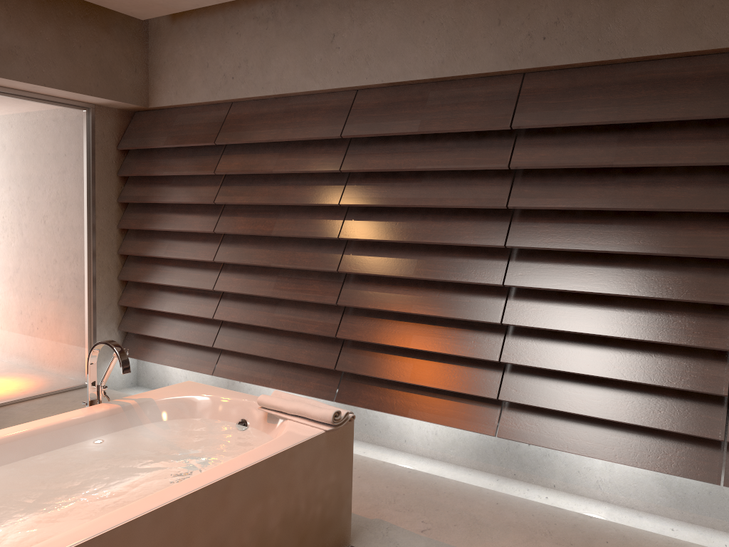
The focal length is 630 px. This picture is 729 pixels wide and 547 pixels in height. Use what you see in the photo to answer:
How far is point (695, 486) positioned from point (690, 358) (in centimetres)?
61

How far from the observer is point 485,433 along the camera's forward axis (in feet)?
10.4

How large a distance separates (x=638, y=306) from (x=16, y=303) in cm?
368

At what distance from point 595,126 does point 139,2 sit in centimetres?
271

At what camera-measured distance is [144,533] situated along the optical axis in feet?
5.22

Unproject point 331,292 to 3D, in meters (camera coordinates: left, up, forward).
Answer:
(0.19, -0.11, 3.67)

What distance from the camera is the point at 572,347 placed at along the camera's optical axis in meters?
2.97

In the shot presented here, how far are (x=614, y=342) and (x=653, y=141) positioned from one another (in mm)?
909

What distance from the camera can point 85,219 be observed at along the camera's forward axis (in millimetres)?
4439

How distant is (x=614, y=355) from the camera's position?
287 cm

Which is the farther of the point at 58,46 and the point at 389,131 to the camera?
the point at 58,46

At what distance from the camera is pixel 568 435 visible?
2.98 metres

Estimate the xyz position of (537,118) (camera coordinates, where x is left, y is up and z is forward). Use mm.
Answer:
(-812, 725, 2958)

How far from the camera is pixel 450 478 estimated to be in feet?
10.7

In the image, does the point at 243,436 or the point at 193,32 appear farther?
the point at 193,32

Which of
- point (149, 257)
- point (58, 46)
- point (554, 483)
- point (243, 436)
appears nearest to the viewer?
point (243, 436)

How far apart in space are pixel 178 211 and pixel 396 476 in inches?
94.2

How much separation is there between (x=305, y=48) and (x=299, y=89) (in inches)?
9.2

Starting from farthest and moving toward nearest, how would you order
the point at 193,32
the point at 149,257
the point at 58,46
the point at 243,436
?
the point at 149,257 > the point at 193,32 > the point at 58,46 > the point at 243,436

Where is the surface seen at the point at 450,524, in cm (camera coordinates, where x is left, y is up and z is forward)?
(-36, -105, 263)

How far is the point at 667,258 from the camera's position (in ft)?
9.08

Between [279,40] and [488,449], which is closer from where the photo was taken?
[488,449]

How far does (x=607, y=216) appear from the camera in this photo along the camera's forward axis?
288cm
